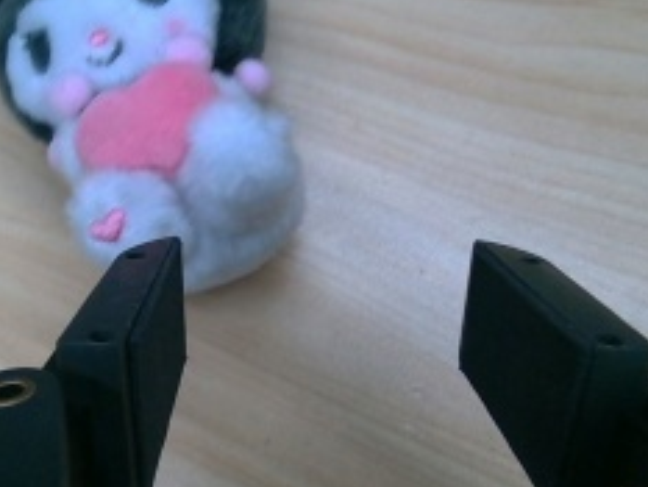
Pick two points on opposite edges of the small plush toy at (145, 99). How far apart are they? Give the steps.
Physical size ≈ 5.8 cm
Edges: (37, 136), (259, 62)
Size in pixels = √((259 − 37)² + (136 − 62)²) = 234 px
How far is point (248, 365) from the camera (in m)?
0.155
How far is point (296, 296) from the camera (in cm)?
16.1
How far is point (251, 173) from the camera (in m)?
0.116
